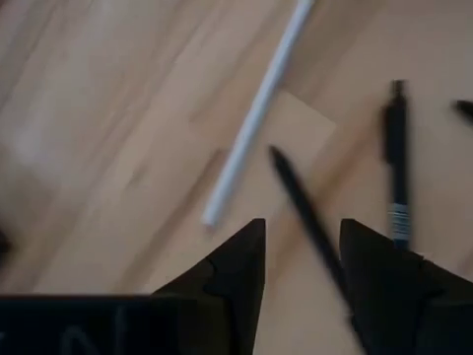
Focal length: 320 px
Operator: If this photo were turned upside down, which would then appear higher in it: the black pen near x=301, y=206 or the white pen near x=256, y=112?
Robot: The black pen
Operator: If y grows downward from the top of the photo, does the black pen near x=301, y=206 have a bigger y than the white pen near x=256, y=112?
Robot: Yes
